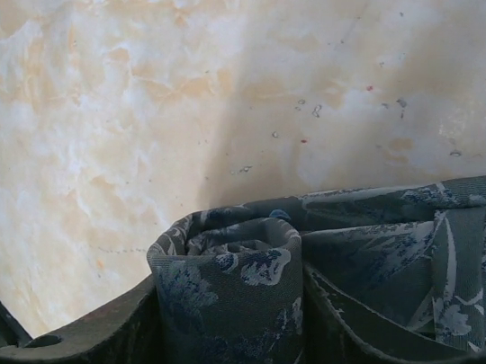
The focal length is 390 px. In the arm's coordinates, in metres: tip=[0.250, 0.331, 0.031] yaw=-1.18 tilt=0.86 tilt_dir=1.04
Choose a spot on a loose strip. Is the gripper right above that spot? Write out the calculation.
Loose strip: pixel (458, 278)
Spot straight below the gripper: (262, 254)
Gap right in the image ≈ 0.074 m
Gap up in the image ≈ 0.011 m, after correcting for the viewing angle (in raw pixels, the point is below the landing spot)
Image right, in the arm's axes = (cos(yaw), sin(yaw)) = (cos(-1.18), sin(-1.18)) = (0.381, -0.925)
Image up, in the arm's axes = (-sin(yaw), cos(yaw)) = (0.925, 0.381)
Move = gap right × image right + gap up × image up = 0.074 × (0.381, -0.925) + 0.011 × (0.925, 0.381) = (0.038, -0.064) m
Target = tip + move = (0.250, 0.331) + (0.038, -0.064) = (0.288, 0.267) m
Length of the move = √(0.038² + (-0.064)²) = 0.074 m
Lined up (within 0.02 m)? 0.074 ≥ 0.02, so no
